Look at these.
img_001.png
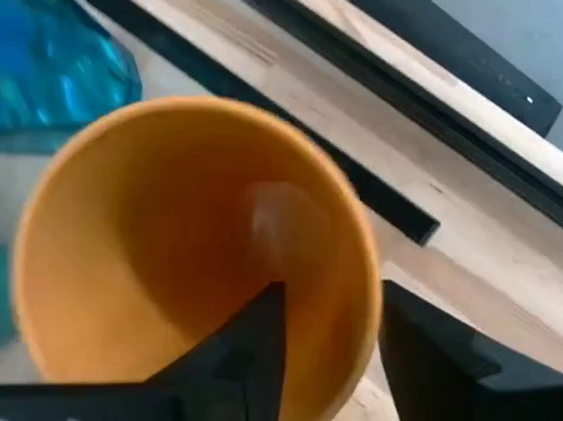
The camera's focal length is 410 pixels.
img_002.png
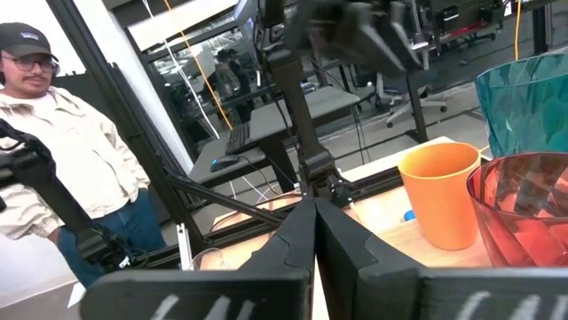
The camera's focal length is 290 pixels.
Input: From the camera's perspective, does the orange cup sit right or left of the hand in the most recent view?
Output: right
